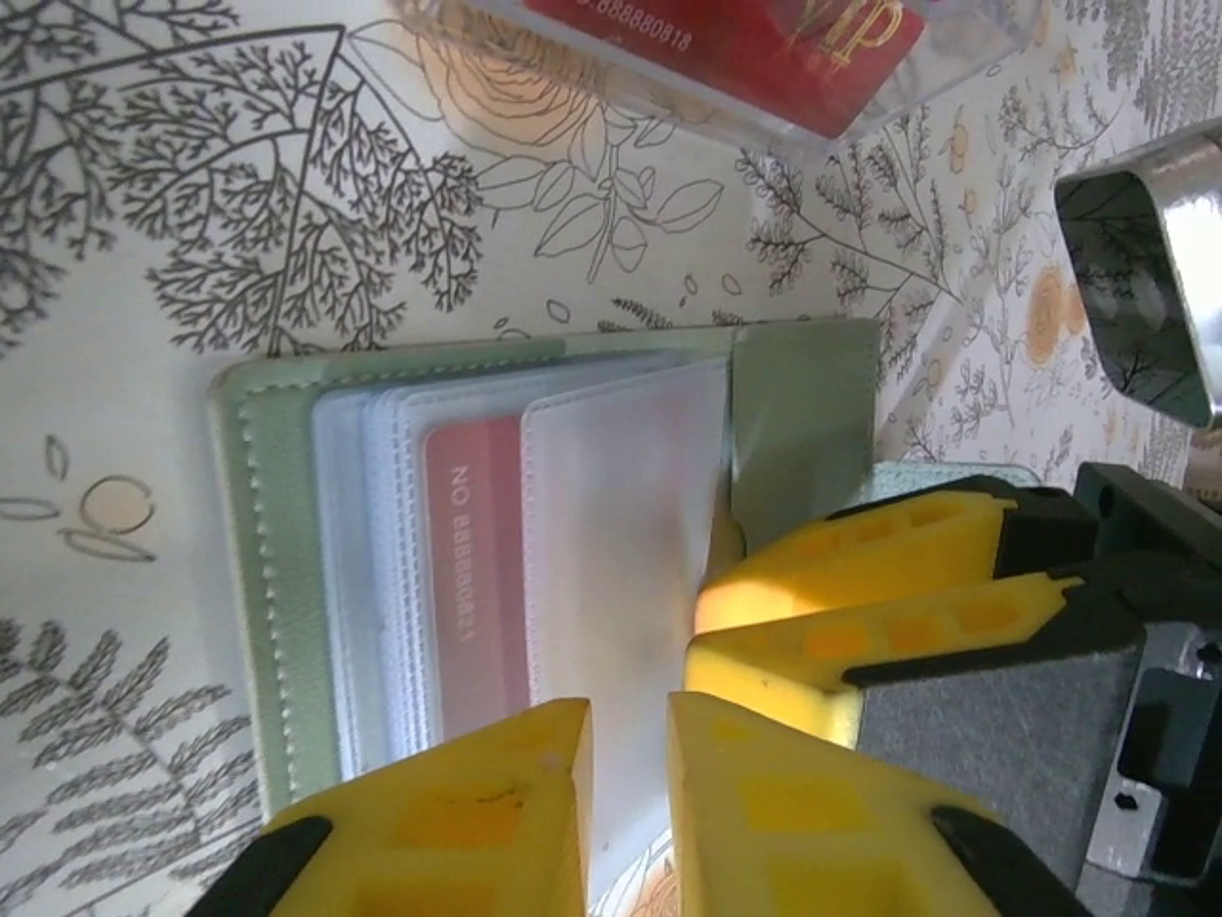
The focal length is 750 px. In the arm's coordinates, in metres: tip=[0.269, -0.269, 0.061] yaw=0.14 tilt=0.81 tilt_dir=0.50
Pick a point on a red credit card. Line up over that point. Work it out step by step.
Red credit card: at (472, 459)
Spot straight below the gripper: (487, 654)
Error right in the image ≈ -0.002 m
Error up in the image ≈ 0.032 m
Image right, in the arm's axes = (cos(yaw), sin(yaw)) = (cos(0.14), sin(0.14)) = (0.990, 0.140)
Image up, in the arm's axes = (-sin(yaw), cos(yaw)) = (-0.140, 0.990)
Move = error right × image right + error up × image up = -0.002 × (0.990, 0.140) + 0.032 × (-0.140, 0.990) = (-0.006, 0.031) m
New position = tip + move = (0.269, -0.269) + (-0.006, 0.031) = (0.263, -0.238) m
Distance to move = √((-0.006)² + 0.031²) = 0.032 m
Lined up before the move (within 0.02 m)? 0.032 ≥ 0.02, so no
